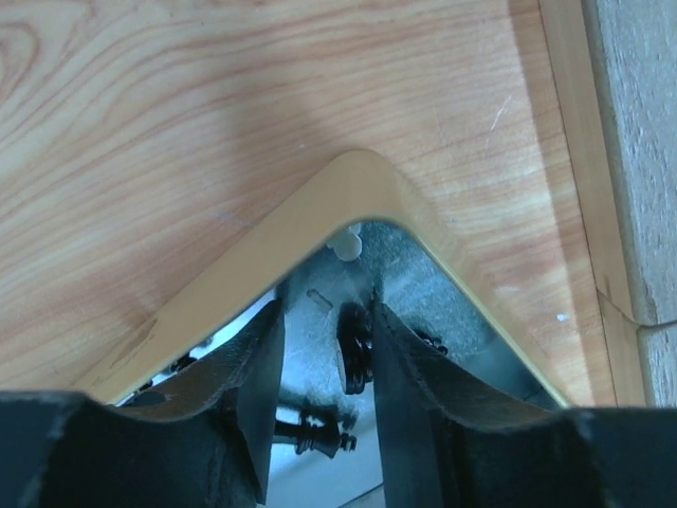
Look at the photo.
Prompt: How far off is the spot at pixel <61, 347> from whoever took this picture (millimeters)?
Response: 164 millimeters

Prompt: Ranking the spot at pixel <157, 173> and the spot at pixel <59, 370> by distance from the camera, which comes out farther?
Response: the spot at pixel <59, 370>

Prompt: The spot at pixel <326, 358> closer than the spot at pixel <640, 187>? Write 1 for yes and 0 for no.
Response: 0

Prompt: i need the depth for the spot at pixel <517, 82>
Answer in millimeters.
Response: 126 millimeters

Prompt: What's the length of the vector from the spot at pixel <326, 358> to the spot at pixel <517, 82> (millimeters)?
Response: 105 millimeters

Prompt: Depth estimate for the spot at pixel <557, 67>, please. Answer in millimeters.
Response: 120 millimeters

